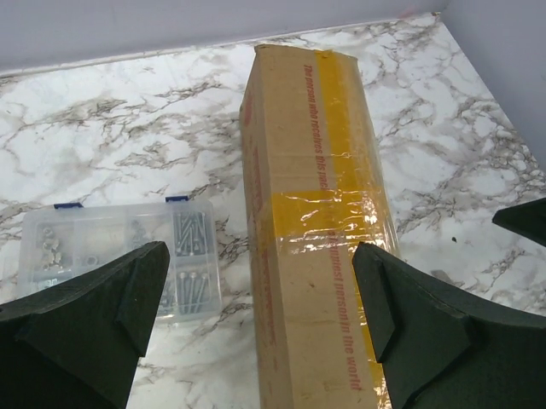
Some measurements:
With respect to the fingers, the box near column 66, row 243 is located on the left.
Looking down the gripper's axis, the fingertips are behind the box near column 66, row 243 by 13.7 cm.
